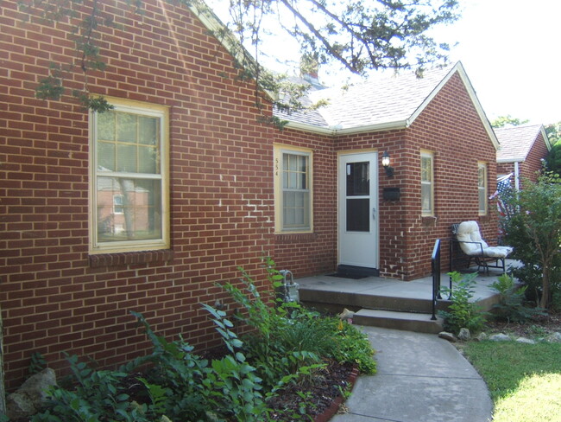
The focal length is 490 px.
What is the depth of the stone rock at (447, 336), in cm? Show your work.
Endpoints: (438, 333), (456, 340)
Actual size: about 26.3 cm
Size in the image = sqrt((456 - 438)^2 + (340 - 333)^2) = 19 px
Distance from the camera = focal length * actual size / size in the image = 490 * 26.3 / 19 = 678.3 cm
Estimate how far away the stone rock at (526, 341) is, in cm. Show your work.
Endpoints: (516, 339), (535, 342)
Actual size: about 26.5 cm
Size in the image = sqrt((535 - 516)^2 + (342 - 339)^2) = 19 px
Distance from the camera = focal length * actual size / size in the image = 490 * 26.5 / 19 = 683.4 cm
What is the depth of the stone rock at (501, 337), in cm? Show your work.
Endpoints: (488, 338), (511, 337)
Actual size: about 31.3 cm
Size in the image = sqrt((511 - 488)^2 + (338 - 337)^2) = 23 px
Distance from the camera = focal length * actual size / size in the image = 490 * 31.3 / 23 = 666.8 cm
